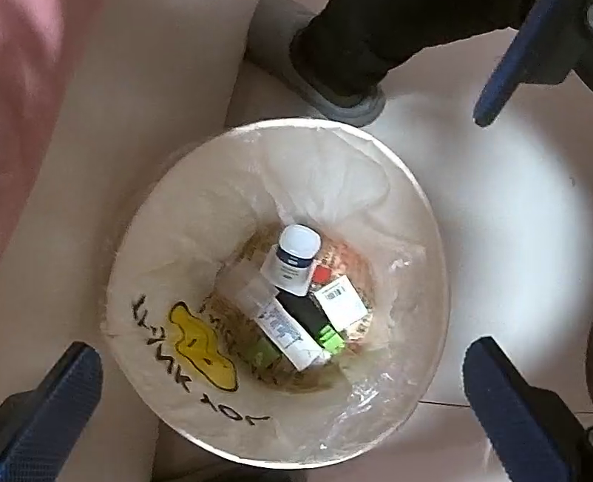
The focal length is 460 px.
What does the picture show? A top-down view of a round, lined bin holding a small white-capped bottle and other small items, with gripper fingers at the edges and someone's foot nearby.
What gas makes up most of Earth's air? Nitrogen makes up most of Earth's air.
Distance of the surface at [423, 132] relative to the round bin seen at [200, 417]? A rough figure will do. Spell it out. fifty centimetres
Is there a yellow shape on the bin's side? Yes, there is a yellow shape with a black outline.
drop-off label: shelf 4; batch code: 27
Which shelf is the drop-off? Shelf 4
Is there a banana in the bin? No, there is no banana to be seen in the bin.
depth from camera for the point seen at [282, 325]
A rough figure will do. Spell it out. fifty-three centimetres
